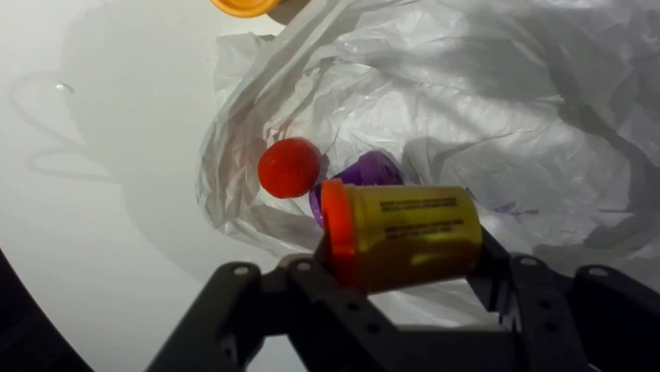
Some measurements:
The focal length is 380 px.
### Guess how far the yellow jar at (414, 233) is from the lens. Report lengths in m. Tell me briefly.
From the lens, the yellow jar at (414, 233) is about 0.139 m away.

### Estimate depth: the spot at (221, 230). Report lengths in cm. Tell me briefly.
The spot at (221, 230) sits 27.4 cm from the camera.

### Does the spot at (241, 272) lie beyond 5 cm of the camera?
yes

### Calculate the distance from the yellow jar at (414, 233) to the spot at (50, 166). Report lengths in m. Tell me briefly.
The straight-line distance between the yellow jar at (414, 233) and the spot at (50, 166) is 0.387 m.

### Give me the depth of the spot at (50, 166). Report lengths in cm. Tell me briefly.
The estimated depth of the spot at (50, 166) from the camera is 37.7 cm.

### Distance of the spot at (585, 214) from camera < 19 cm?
no

